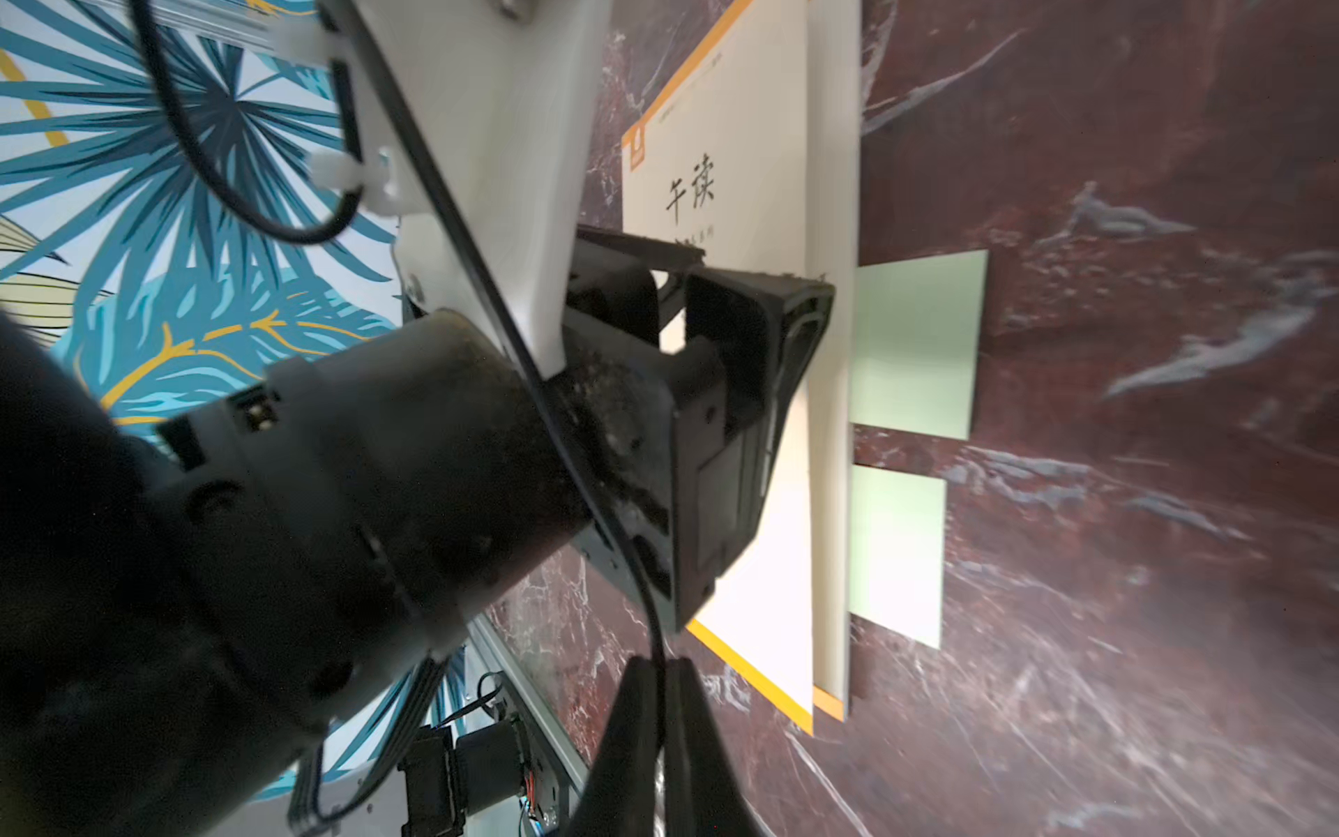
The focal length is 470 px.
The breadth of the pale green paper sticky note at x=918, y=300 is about 4 centimetres.
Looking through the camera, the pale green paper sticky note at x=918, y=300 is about 15 centimetres away.
